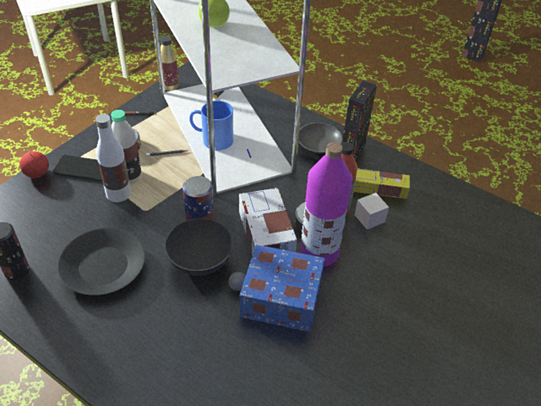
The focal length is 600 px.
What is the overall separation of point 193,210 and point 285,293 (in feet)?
0.97

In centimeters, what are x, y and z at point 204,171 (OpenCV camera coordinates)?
(-16.8, -8.0, 153.1)

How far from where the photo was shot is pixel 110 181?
1.40 m

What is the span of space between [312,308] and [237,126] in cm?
66.1

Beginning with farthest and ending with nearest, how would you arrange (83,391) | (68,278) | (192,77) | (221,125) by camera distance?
(192,77)
(221,125)
(68,278)
(83,391)

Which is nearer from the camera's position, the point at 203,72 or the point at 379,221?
the point at 203,72

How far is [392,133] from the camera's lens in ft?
9.50

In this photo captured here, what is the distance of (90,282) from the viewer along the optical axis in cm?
128.7

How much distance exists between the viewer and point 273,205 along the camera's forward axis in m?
1.38

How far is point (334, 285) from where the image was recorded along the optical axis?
4.288 ft

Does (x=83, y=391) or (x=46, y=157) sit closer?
(x=83, y=391)

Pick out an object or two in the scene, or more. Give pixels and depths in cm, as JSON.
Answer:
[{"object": "bottle", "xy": [326, 205], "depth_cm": 120.1}, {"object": "mug", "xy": [220, 125], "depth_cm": 152.8}, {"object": "cube", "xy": [371, 211], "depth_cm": 139.1}, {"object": "phone", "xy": [78, 167], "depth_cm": 152.0}]

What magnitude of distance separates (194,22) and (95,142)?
0.42 m

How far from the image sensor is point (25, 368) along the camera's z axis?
1993 millimetres

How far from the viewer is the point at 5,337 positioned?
120.6cm

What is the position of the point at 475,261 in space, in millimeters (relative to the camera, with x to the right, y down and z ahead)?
(463, 133, 1365)

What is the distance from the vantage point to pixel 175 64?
172.3 cm

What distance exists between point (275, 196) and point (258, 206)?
0.05 meters
